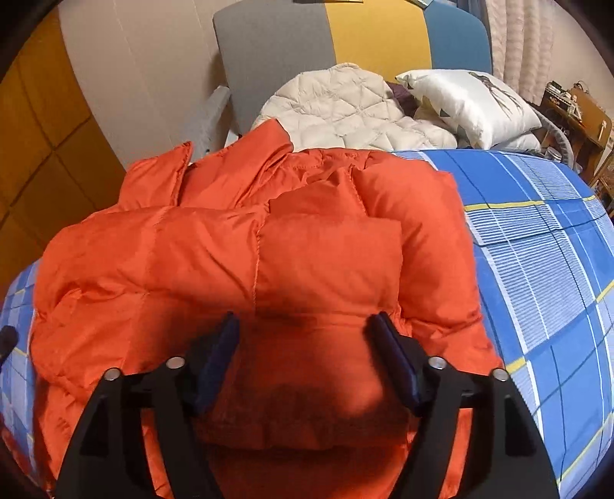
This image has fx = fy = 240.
Q1. Please verify whether the lens is less than 14 cm from the spot at pixel x=335, y=301.
A1. yes

Q2. Please verify whether the lens is less than 6.1 cm from the spot at pixel x=328, y=231.
A2. no

Q3. Please verify whether the lens is less than 5 cm from the spot at pixel x=268, y=454.
A3. no

Q4. Please verify whether the lens is less than 20 cm from the spot at pixel x=215, y=234.
A4. yes

Q5. Please verify whether the lens is less than 26 cm from the spot at pixel x=433, y=113.
A5. no

Q6. Please verify whether the lens is less than 170 cm from the spot at pixel x=158, y=89.
A6. yes

Q7. The spot at pixel x=259, y=401 — depth?
A7. 8.2 cm

